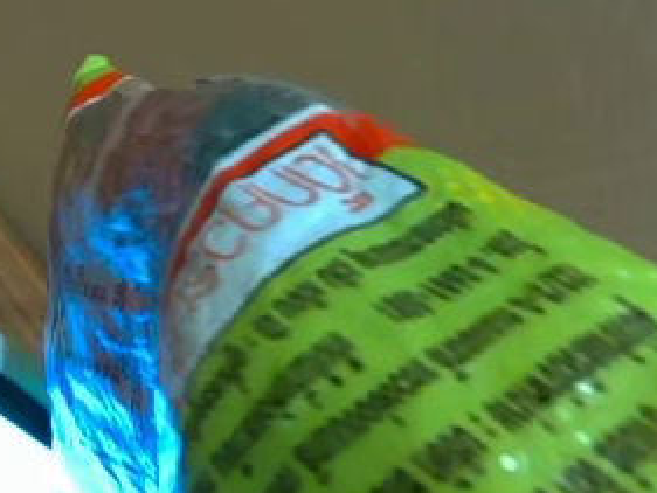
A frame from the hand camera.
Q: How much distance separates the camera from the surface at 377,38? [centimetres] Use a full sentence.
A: The distance from the camera to the surface at 377,38 is 18.7 cm.
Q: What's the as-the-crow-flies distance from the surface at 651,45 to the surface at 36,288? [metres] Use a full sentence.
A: The vector from the surface at 651,45 to the surface at 36,288 has a length of 0.206 m.
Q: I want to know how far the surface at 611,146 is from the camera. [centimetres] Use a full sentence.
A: Looking through the camera, the surface at 611,146 is about 19.0 cm away.
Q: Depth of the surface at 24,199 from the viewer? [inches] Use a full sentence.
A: The surface at 24,199 has a depth from the camera of 9.9 in.
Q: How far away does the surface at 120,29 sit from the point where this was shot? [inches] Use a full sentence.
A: Looking through the camera, the surface at 120,29 is about 8.0 in away.
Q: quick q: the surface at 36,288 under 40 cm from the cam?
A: Yes
